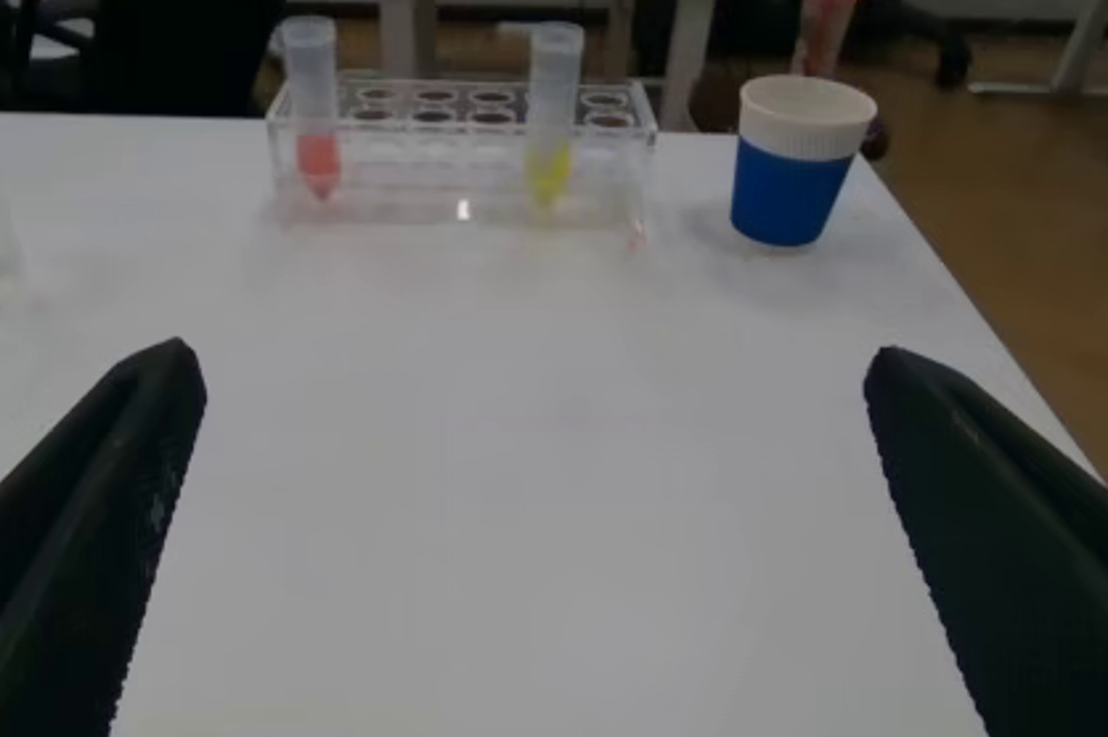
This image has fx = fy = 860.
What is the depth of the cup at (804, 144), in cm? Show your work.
True size ≈ 10.5 cm
Edge pixels: (797, 244), (810, 78)
Size in the image = √((810 − 797)² + (244 − 78)²) = 167 px
Distance from the camera = focal length × true size / size in the image = 860 × 10.5 / 167 = 54.1 cm
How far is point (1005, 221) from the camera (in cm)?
209.6
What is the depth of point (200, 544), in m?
0.365
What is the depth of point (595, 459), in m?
0.409
